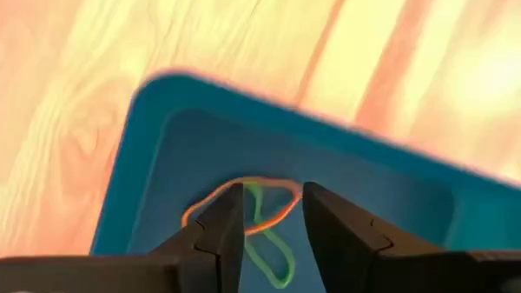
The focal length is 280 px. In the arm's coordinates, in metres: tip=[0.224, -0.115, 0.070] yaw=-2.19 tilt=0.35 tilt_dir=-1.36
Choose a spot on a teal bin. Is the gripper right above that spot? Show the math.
Teal bin: at (174, 123)
Where the gripper would land: (233, 160)
Gap right in the image ≈ -0.036 m
Gap up in the image ≈ 0.025 m
Image right, in the arm's axes = (cos(yaw), sin(yaw)) = (cos(-2.19), sin(-2.19)) = (-0.580, -0.814)
Image up, in the arm's axes = (-sin(yaw), cos(yaw)) = (0.814, -0.580)
Move = gap right · image right + gap up · image up = -0.036 · (-0.580, -0.814) + 0.025 · (0.814, -0.580) = (0.041, 0.015) m
Target = tip + move = (0.224, -0.115) + (0.041, 0.015) = (0.265, -0.100) m
Length of the move = √(0.041² + 0.015²) = 0.044 m
Lined up (within 0.02 m)? 0.044 ≥ 0.02, so no
